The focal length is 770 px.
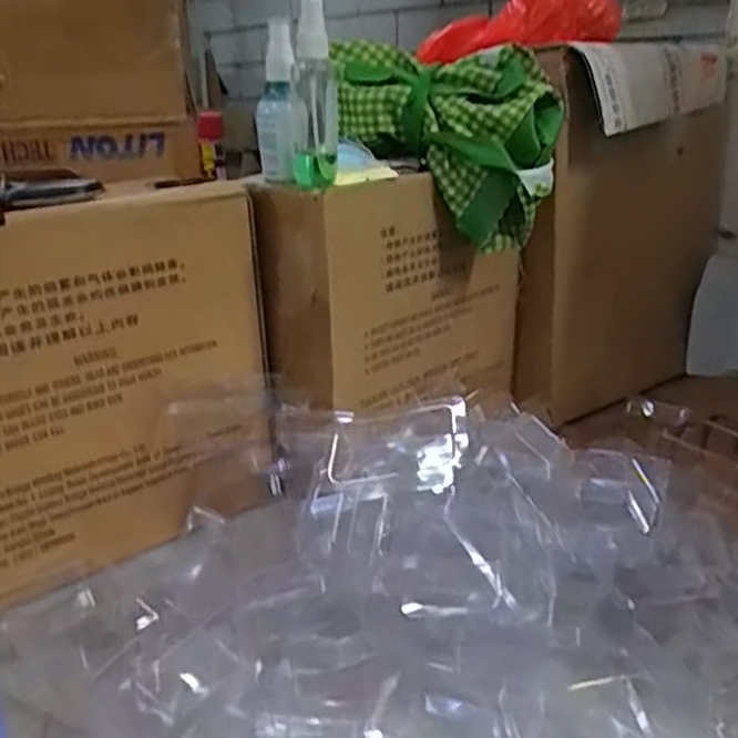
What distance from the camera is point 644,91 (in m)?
0.768

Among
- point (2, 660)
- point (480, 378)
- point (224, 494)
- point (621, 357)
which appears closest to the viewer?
point (2, 660)

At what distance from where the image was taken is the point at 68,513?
562mm

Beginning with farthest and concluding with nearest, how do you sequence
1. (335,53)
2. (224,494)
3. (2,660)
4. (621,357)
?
(621,357) → (335,53) → (224,494) → (2,660)

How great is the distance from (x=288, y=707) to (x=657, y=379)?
0.674m

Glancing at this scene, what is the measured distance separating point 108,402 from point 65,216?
13.9 centimetres

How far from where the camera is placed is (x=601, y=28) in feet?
2.528

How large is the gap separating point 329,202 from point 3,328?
240mm

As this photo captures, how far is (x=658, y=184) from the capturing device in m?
0.855

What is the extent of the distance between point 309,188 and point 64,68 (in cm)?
31.3

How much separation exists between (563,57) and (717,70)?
0.291 m

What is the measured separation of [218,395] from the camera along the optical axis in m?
0.616

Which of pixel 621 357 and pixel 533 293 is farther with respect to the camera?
pixel 621 357

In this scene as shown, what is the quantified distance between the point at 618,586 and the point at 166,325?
0.366 metres

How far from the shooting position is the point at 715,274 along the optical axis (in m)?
0.935

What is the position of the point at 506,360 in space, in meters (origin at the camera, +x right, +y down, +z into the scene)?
(0.147, -0.009, 0.815)

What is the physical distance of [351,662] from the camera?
0.463 meters

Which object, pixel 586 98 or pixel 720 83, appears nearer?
pixel 586 98

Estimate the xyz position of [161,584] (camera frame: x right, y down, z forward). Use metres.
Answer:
(-0.140, 0.145, 0.516)

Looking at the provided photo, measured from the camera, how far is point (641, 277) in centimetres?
88.5

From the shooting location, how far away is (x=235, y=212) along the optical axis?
59.8cm

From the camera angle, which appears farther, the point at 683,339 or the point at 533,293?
the point at 683,339

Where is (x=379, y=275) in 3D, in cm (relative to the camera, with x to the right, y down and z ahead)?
(0.9, -7.7, 63.4)
